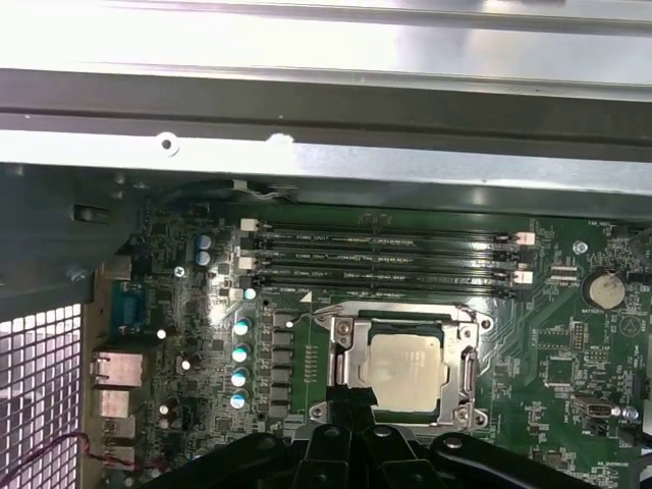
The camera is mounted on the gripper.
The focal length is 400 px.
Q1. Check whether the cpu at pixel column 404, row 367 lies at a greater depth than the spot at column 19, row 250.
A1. Yep

